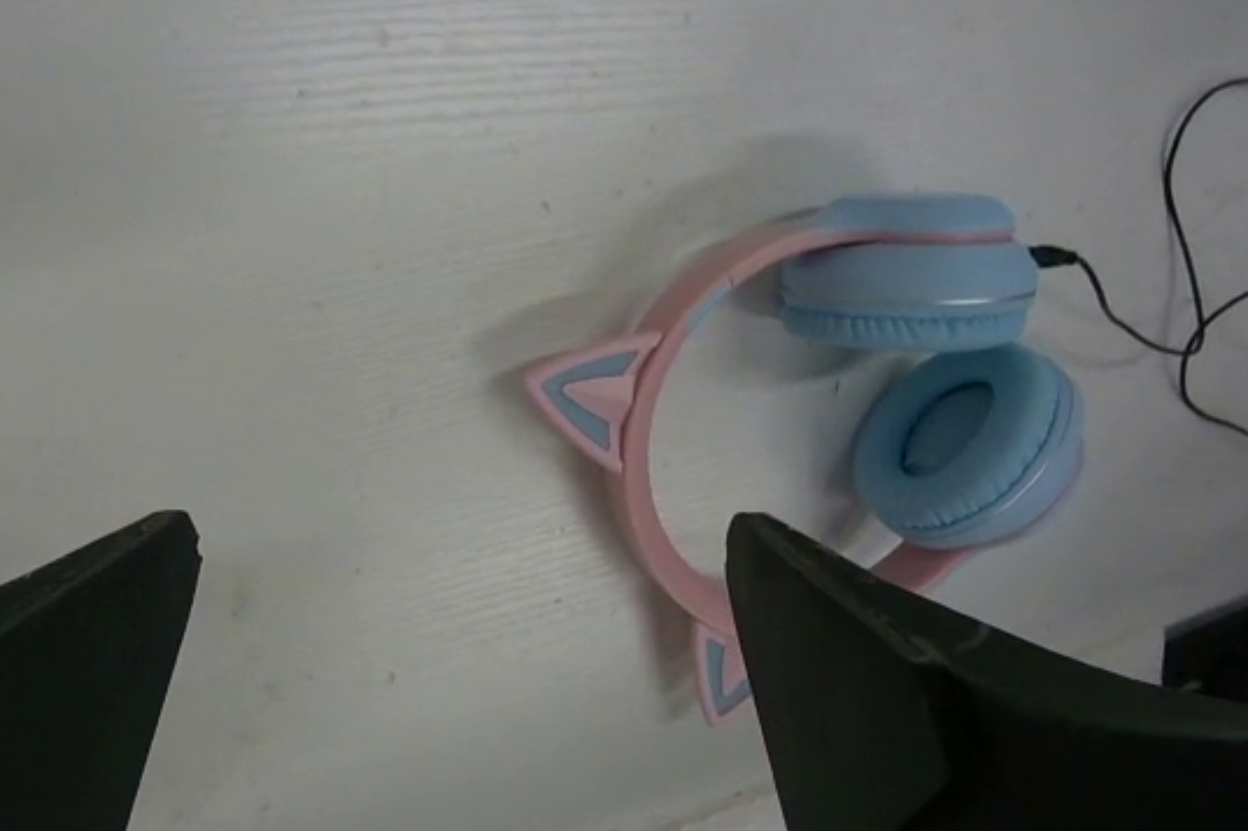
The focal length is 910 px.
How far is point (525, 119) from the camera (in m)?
0.323
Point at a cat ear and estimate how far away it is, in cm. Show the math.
Pixel: (583, 389)
Endpoints: (529, 370), (632, 401)
Size in the image = √((632 − 529)² + (401 − 370)²) = 108 px
Physical size ≈ 3.9 cm
Depth = focal length × physical size ÷ size in the image = 910 × 3.9 ÷ 108 = 32.9 cm
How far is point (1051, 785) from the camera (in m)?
0.063
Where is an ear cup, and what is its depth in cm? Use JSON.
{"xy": [972, 443], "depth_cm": 34.5}
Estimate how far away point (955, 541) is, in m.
0.353
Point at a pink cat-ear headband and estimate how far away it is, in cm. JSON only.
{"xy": [930, 273], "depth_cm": 31.0}
